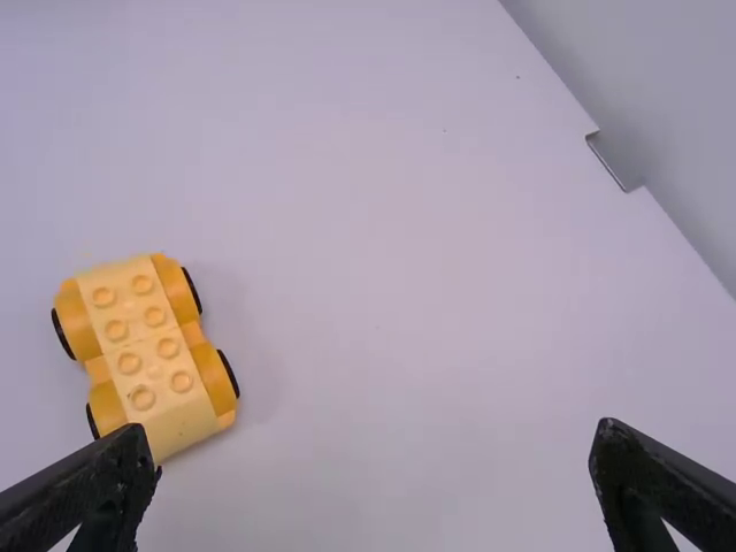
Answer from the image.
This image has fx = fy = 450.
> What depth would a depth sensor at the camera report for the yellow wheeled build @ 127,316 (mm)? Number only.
190
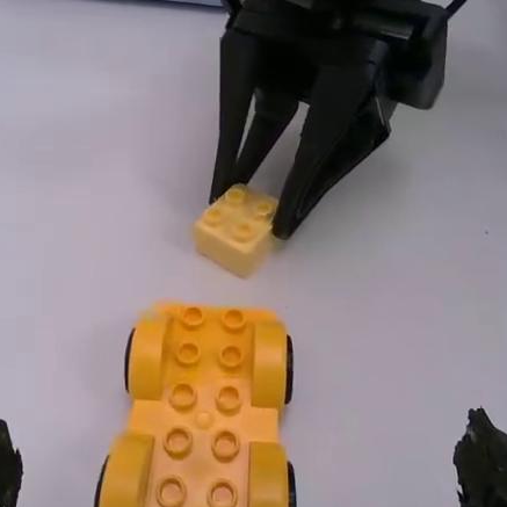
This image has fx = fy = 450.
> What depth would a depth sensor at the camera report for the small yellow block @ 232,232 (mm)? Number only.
206
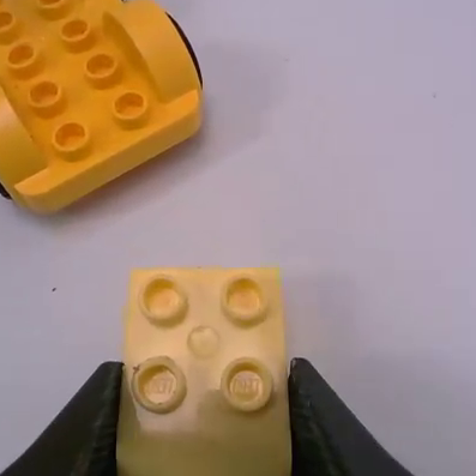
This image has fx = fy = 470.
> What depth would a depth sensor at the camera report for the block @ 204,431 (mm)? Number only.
82
